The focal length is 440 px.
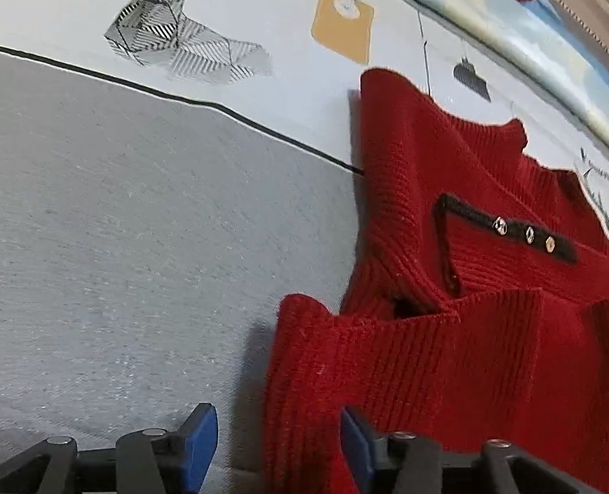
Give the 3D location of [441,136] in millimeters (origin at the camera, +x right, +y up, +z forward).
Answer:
(101, 84, 306)

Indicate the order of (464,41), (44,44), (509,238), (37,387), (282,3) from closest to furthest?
(37,387)
(44,44)
(509,238)
(282,3)
(464,41)

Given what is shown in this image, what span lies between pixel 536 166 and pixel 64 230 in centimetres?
43.0

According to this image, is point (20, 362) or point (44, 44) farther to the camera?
point (44, 44)

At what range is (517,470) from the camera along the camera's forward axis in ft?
0.26

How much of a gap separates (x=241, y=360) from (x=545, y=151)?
45.0cm

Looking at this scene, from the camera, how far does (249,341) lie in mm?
211

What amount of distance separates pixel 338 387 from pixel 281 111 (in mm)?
187

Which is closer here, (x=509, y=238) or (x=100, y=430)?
(x=100, y=430)

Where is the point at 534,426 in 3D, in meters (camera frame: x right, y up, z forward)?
(0.124, -0.089, 0.192)

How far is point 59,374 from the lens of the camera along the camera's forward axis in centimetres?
16.3

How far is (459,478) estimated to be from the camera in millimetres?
87

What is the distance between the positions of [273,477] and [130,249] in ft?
0.42

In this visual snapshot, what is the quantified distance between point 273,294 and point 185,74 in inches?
6.23

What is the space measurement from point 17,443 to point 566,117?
727 mm

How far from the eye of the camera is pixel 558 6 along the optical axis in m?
0.94

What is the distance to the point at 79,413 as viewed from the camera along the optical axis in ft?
0.53

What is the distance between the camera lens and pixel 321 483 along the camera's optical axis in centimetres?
15.8

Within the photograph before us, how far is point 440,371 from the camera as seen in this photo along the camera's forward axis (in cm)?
18.7

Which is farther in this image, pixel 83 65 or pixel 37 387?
pixel 83 65

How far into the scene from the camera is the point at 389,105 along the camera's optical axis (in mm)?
295

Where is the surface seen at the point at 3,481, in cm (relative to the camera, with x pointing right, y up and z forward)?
(-6.1, -4.5, 6.2)

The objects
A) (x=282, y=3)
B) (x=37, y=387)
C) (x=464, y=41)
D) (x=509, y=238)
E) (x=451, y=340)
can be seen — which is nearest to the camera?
(x=37, y=387)
